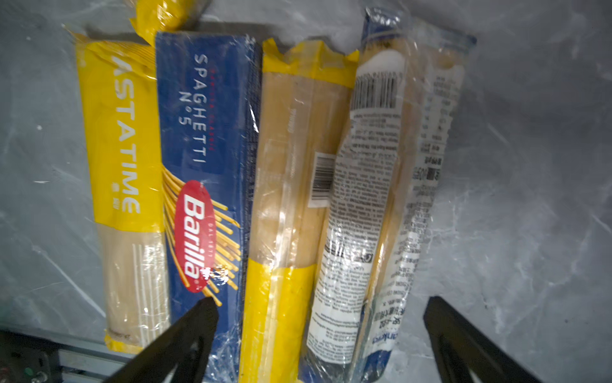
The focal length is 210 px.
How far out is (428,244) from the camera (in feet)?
0.60

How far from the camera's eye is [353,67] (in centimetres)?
15.1

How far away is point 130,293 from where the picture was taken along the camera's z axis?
0.621 ft

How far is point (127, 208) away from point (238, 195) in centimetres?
10.0

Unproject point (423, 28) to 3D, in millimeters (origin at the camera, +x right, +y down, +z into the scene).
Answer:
(60, -85, 125)

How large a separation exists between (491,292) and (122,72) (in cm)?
33.8

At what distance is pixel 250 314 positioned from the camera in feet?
0.57

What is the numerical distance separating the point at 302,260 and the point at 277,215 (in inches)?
1.51

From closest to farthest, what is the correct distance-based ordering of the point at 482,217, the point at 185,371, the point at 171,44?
the point at 185,371 → the point at 171,44 → the point at 482,217

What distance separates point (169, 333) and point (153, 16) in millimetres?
188

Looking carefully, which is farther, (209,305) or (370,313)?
(370,313)

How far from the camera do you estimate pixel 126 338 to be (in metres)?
0.20

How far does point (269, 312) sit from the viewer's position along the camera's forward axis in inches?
6.64

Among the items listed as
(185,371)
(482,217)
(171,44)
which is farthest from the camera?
(482,217)

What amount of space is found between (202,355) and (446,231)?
0.18 m

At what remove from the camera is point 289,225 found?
6.23 inches

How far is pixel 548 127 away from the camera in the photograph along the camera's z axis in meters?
0.16

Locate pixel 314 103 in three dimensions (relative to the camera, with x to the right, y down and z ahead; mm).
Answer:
(-3, -52, 147)

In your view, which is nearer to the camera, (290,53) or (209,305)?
(209,305)

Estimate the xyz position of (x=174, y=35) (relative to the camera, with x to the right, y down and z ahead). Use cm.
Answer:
(-9.9, -9.5, 14.5)

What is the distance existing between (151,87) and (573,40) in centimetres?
30.2

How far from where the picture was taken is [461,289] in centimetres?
18.6
